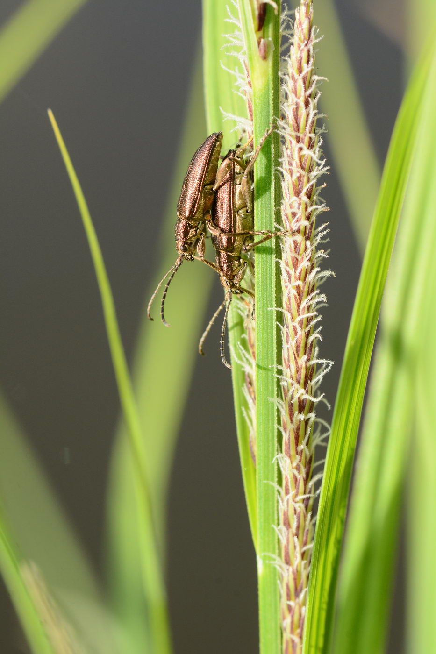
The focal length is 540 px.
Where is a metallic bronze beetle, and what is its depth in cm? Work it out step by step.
Pixel: (194, 210)
Edges: (163, 323), (216, 131)
Apparent size = sqrt((216 - 163)^2 + (323 - 131)^2) = 199 px
True size: about 1.4 cm
Depth = focal length * true size / apparent size = 540 * 1.4 / 199 = 3.8 cm
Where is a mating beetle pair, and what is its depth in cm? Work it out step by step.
Pixel: (220, 218)
Edges: (200, 351), (222, 134)
Apparent size = sqrt((222 - 200)^2 + (351 - 134)^2) = 218 px
True size: about 1.4 cm
Depth = focal length * true size / apparent size = 540 * 1.4 / 218 = 3.5 cm
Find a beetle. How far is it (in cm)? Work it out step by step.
Pixel: (233, 230)
Edges: (224, 363), (241, 147)
Apparent size = sqrt((241 - 224)^2 + (363 - 147)^2) = 217 px
True size: about 1.3 cm
Depth = focal length * true size / apparent size = 540 * 1.3 / 217 = 3.2 cm
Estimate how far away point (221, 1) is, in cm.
3.3
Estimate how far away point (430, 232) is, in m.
0.025
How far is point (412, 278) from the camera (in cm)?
2.6
